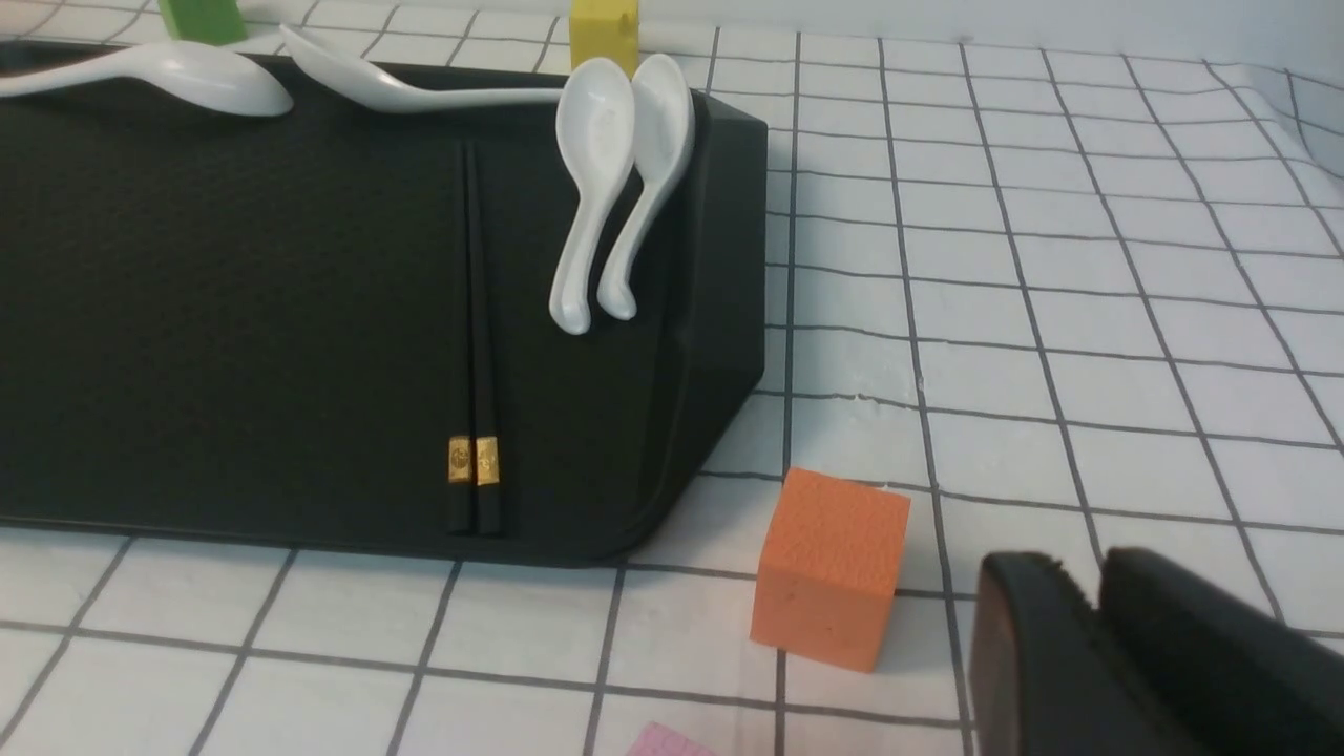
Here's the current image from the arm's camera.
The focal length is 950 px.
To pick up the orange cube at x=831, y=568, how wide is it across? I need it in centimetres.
Close to 3.4cm.
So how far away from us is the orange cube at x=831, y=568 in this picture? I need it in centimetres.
Somewhere near 23.6cm.
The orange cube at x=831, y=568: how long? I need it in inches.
around 1.9in
